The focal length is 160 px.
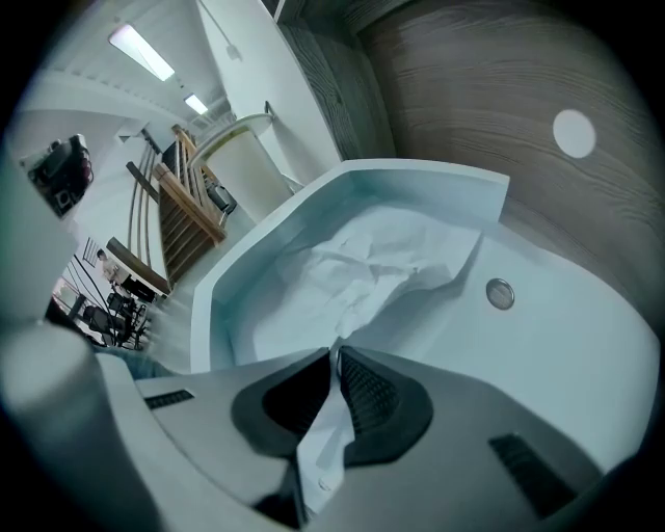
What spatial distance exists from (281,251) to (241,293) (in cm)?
7.3

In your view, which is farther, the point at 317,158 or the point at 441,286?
the point at 317,158

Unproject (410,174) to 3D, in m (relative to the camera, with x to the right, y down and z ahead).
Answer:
(0.080, -0.101, 0.138)

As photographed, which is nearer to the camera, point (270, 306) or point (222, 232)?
point (270, 306)

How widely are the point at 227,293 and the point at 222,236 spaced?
7.942 feet

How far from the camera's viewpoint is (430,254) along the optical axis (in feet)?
0.436

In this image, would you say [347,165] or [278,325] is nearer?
[278,325]

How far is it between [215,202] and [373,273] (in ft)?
11.871

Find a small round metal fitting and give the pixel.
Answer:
(501, 294)

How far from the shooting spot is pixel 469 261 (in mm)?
126

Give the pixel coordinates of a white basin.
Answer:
(586, 348)

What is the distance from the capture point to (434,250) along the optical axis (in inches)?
5.24

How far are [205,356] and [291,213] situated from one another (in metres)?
0.169

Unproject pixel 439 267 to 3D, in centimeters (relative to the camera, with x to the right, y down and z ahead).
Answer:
(9.3, -0.3, 12.3)

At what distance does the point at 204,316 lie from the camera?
129 mm

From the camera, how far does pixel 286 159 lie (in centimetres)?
120.4

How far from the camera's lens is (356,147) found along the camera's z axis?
0.832 ft

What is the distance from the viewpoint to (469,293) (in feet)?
0.358

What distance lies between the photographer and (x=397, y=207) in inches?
6.73
